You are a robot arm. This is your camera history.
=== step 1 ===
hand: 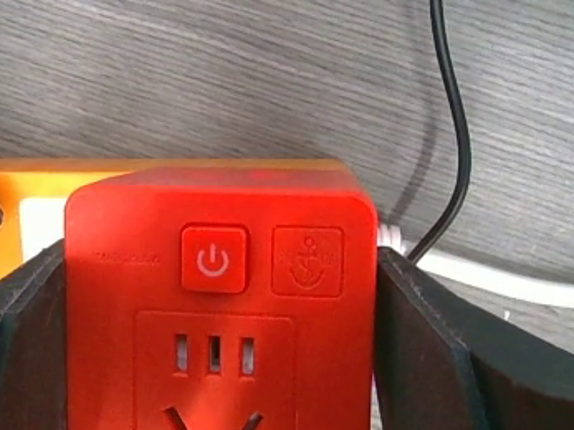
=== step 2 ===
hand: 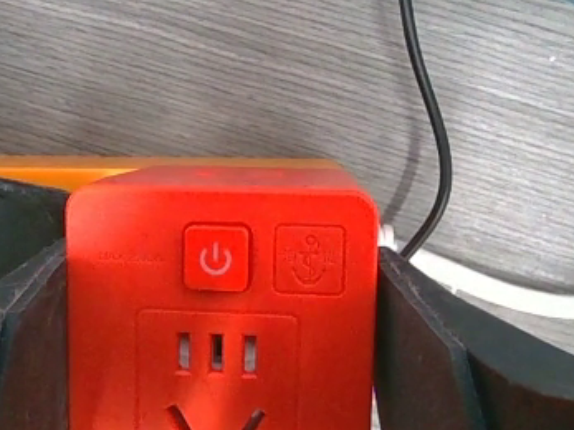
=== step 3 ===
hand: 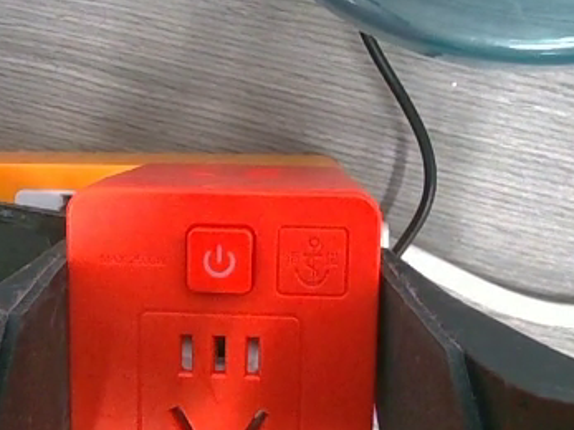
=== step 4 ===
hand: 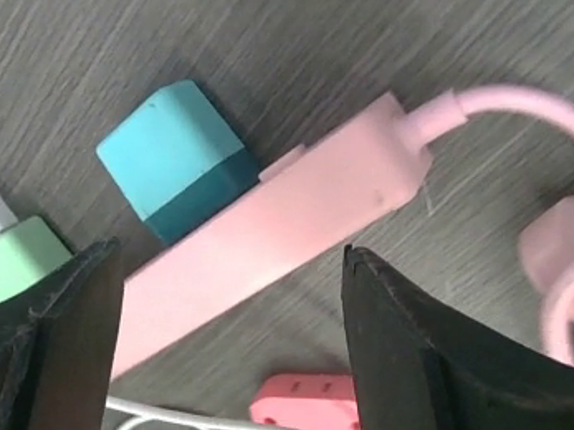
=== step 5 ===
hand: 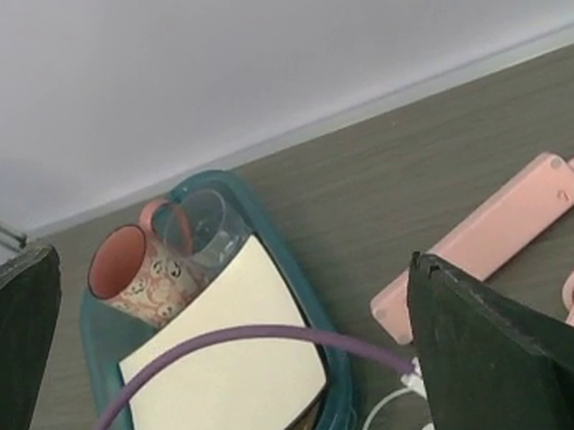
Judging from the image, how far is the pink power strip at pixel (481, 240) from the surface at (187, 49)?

It comes to 372 millimetres.

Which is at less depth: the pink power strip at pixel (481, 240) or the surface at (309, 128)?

The pink power strip at pixel (481, 240) sits closer.

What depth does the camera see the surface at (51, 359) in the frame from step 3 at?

About 113 millimetres from the camera.

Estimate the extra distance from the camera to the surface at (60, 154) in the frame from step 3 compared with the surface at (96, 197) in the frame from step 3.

Approximately 80 millimetres.

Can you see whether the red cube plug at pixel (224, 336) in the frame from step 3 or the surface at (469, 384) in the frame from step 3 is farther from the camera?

That would be the red cube plug at pixel (224, 336) in the frame from step 3.

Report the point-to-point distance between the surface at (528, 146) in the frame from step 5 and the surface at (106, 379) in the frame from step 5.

Just about 476 millimetres.

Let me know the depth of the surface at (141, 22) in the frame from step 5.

Estimated at 670 millimetres.

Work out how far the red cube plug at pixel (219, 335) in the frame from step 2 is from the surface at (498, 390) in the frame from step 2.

Estimated: 58 millimetres.

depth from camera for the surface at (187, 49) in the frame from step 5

It's roughly 700 millimetres from the lens.

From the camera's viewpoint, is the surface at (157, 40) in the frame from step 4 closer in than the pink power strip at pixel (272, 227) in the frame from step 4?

No

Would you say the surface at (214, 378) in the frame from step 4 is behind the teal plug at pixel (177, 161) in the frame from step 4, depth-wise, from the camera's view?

Yes

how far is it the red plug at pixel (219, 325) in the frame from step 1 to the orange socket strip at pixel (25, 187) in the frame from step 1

Approximately 92 millimetres.

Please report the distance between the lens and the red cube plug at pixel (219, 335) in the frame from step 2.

The camera is 121 millimetres from the red cube plug at pixel (219, 335) in the frame from step 2.

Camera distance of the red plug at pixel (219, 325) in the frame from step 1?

About 119 millimetres.

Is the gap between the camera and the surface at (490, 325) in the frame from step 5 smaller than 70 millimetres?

No

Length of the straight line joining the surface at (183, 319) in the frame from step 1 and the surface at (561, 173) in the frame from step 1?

My estimate is 137 millimetres.

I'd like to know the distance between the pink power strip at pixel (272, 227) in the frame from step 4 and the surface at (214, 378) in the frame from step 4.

Somewhere around 113 millimetres.

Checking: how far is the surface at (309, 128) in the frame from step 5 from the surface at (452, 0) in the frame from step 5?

Approximately 225 millimetres.

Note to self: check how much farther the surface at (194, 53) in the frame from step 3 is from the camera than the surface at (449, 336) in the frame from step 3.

It's 109 millimetres farther away.

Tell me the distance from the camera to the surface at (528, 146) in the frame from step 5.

It's roughly 601 millimetres from the lens.

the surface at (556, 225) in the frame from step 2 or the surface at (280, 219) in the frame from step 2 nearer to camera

The surface at (280, 219) in the frame from step 2 is nearer.

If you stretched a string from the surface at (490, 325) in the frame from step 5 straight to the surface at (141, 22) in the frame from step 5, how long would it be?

Approximately 638 millimetres.

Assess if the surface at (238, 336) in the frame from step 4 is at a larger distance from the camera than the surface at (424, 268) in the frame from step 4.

Yes

